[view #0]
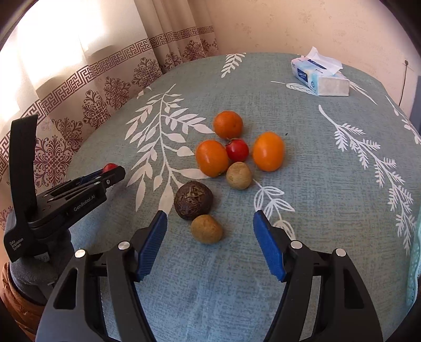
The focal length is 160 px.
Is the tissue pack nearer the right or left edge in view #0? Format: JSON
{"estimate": "right"}

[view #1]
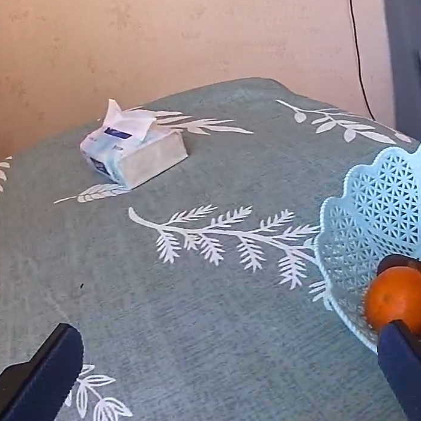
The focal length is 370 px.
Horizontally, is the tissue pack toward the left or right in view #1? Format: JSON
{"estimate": "left"}

